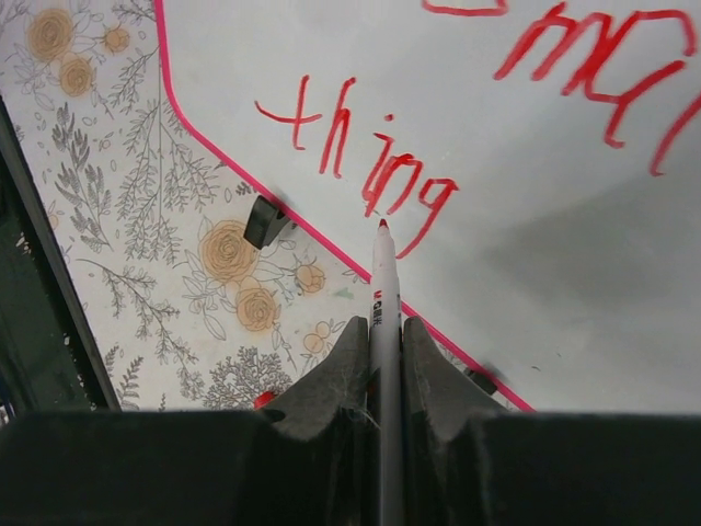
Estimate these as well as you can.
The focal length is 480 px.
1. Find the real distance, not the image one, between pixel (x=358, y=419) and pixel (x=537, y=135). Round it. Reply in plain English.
4 inches
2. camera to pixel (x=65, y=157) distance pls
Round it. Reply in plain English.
About 14 inches.
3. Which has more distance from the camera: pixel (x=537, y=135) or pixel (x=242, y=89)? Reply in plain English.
My answer is pixel (x=242, y=89).
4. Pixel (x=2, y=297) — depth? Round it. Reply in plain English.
14 inches or so.
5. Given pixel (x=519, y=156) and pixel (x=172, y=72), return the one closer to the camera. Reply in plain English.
Pixel (x=519, y=156), it seems.
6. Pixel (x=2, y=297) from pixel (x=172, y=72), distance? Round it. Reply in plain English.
8 inches or so.
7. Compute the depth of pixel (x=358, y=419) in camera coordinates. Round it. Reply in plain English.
It's 4 inches away.
